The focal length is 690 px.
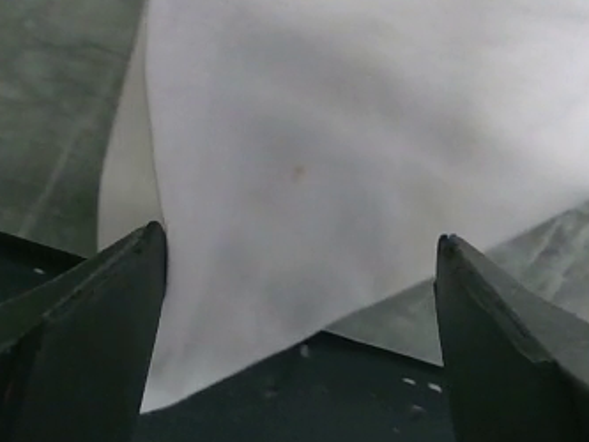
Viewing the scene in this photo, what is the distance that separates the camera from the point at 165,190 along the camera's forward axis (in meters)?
0.182

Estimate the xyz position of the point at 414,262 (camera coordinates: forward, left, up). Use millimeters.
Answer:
(212, -37, -13)

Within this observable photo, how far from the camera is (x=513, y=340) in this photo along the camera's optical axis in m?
0.092

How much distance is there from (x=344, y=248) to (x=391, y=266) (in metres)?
0.017

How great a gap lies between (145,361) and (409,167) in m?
0.092

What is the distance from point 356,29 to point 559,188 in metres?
0.087

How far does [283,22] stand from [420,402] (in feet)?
0.447

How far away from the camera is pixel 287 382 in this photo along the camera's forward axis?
217mm

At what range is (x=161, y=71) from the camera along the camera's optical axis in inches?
6.61

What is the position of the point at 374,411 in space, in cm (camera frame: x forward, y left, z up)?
(23.2, -2.6, -6.2)

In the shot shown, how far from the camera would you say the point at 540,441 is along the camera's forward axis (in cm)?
8.2

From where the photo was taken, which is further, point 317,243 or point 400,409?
point 400,409

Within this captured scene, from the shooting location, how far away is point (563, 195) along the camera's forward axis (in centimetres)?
21.5

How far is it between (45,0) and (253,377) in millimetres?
121

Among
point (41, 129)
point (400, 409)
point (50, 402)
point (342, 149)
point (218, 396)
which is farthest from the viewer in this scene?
point (400, 409)

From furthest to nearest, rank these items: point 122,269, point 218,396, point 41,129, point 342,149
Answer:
point 218,396
point 342,149
point 41,129
point 122,269

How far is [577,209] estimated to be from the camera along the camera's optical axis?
0.718 feet

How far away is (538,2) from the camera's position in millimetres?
183

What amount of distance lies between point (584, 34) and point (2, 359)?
17.4cm

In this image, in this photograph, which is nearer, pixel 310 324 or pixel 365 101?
pixel 365 101

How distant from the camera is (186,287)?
19.4 centimetres

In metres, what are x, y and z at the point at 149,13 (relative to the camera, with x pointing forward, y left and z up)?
(0.161, 0.034, 0.049)

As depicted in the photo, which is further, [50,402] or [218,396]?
[218,396]
